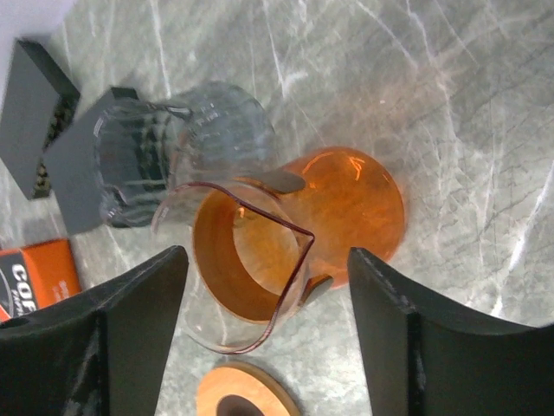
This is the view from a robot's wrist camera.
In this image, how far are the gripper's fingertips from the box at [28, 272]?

404 millimetres

